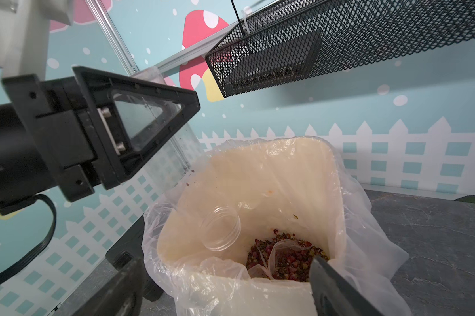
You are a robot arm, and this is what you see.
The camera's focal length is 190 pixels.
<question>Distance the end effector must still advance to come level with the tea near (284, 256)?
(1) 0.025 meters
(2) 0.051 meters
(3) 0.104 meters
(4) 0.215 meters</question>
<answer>4</answer>
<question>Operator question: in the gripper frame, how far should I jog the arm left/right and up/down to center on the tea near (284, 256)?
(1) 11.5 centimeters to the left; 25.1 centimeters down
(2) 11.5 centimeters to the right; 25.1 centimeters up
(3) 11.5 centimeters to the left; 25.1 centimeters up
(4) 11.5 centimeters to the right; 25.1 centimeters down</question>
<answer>4</answer>
